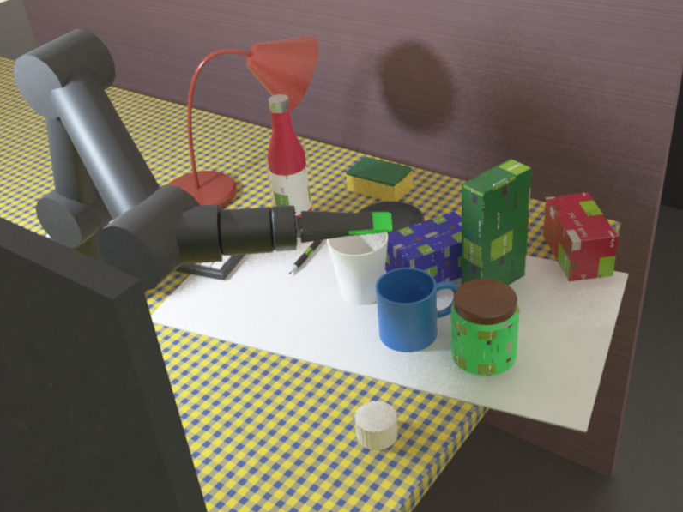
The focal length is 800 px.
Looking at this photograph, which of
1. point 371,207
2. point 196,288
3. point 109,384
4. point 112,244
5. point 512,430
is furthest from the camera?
point 512,430

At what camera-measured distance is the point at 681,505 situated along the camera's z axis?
68.81 inches

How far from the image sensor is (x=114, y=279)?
1.434ft

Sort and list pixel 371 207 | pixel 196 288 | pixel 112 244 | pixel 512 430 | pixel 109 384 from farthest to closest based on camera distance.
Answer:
pixel 512 430 → pixel 371 207 → pixel 196 288 → pixel 112 244 → pixel 109 384

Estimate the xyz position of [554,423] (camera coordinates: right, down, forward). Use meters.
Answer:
(0.251, 0.197, 0.943)

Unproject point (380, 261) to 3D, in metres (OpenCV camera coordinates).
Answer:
(0.054, 0.007, 1.114)

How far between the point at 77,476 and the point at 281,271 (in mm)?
646

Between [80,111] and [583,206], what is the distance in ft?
2.355

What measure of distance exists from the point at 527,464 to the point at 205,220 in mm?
1292

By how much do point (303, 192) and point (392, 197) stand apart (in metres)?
0.176

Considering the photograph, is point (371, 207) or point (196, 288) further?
point (371, 207)

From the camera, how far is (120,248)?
835mm

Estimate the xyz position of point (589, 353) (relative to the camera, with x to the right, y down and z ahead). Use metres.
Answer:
(0.320, 0.126, 1.033)

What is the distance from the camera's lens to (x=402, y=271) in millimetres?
1082

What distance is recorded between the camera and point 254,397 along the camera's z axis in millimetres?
1023

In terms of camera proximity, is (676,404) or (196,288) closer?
(196,288)

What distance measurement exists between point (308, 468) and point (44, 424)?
1.277 feet

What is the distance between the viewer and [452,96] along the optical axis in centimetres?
154.1

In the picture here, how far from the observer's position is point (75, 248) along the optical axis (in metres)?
1.145

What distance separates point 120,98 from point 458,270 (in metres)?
1.038

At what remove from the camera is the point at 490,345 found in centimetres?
97.8

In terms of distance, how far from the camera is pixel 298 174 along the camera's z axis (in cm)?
125.4
